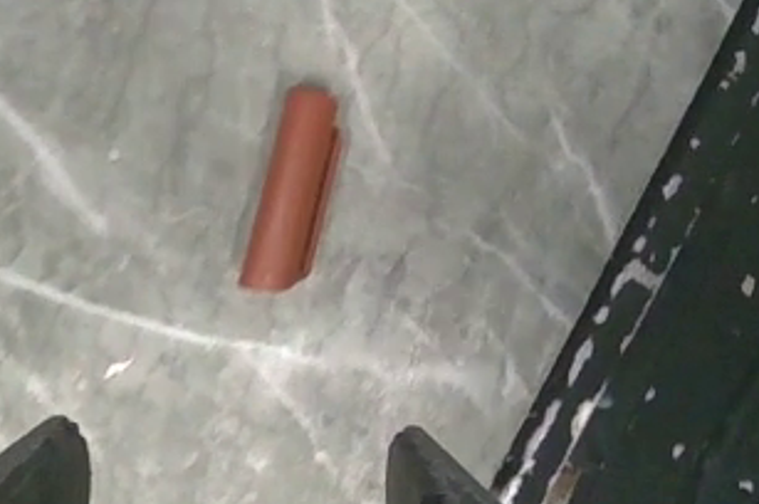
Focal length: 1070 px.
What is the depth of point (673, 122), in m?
0.230
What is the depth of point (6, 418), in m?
0.232
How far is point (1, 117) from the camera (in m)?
0.217
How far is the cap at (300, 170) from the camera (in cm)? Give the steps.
Real size ≈ 4.3 cm
Edge pixels: (271, 292), (321, 86)
Size in pixels = √((321 - 271)² + (292 - 86)²) = 212 px
Distance = focal length × real size / size in pixels = 1070 × 4.3 / 212 = 21.7 cm
